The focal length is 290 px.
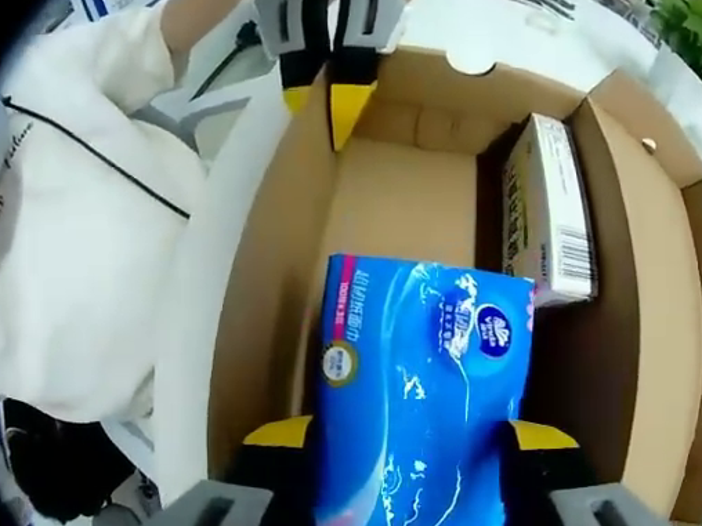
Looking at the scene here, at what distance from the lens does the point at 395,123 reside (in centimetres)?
19.1

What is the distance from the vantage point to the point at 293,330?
16.0cm

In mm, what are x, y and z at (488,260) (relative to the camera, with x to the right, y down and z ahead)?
(89, -3, 176)

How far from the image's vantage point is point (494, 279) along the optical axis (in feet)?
0.364

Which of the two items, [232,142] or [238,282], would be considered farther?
[232,142]

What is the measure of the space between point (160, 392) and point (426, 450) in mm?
197

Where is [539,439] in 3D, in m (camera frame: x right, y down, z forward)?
(0.063, 0.061, 0.071)

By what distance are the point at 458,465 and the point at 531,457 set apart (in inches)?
1.41

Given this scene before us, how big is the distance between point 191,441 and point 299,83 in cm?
24.0

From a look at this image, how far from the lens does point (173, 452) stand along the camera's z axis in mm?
157

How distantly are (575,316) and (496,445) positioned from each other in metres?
0.078

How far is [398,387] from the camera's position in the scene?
0.104 m

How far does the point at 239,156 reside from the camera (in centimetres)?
23.2

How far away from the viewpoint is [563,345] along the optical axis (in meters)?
0.118

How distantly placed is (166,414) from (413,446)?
0.616 ft

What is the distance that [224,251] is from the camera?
20.2 cm

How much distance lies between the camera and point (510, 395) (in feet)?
0.320

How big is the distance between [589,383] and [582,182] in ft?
0.351

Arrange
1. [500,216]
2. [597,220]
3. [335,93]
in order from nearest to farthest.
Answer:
[597,220]
[335,93]
[500,216]

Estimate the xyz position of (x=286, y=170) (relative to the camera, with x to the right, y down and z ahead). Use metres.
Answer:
(-0.029, -0.040, 0.120)

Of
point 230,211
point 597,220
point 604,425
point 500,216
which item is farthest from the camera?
point 230,211

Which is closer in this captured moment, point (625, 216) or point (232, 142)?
point (625, 216)

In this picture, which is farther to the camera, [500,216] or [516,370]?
[500,216]
